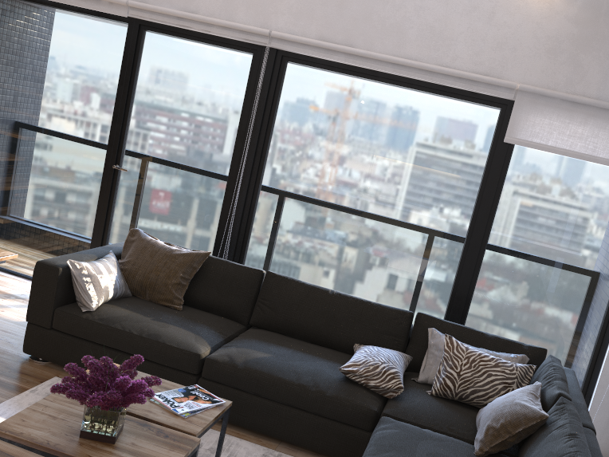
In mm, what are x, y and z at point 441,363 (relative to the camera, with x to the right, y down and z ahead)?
(751, 740, 3838)

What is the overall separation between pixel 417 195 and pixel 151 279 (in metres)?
1.78

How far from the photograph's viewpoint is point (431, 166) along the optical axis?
4589 millimetres

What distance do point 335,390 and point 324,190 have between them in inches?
63.8

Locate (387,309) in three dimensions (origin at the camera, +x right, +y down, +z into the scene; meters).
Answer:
(0.49, 0.48, 4.21)

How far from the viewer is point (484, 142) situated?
4488 mm

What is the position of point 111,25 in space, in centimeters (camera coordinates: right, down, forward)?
(-136, -142, 507)

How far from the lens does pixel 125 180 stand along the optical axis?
518 centimetres

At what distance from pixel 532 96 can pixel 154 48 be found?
259 centimetres

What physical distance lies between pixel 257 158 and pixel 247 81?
1.71 ft

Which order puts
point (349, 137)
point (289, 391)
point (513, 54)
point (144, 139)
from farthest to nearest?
1. point (144, 139)
2. point (349, 137)
3. point (513, 54)
4. point (289, 391)

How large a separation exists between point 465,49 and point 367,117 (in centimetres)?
75

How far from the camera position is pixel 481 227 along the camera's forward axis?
451cm

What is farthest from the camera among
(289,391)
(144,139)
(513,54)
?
(144,139)

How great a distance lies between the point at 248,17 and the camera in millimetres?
4735

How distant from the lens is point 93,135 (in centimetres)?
519

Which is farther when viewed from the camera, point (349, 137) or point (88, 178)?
point (88, 178)

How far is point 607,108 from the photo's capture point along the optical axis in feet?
13.6

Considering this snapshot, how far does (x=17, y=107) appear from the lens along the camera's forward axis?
5.34 metres

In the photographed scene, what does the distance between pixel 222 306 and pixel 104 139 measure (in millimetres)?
1665

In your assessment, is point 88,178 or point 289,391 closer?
point 289,391

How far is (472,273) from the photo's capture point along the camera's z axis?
4.55 metres
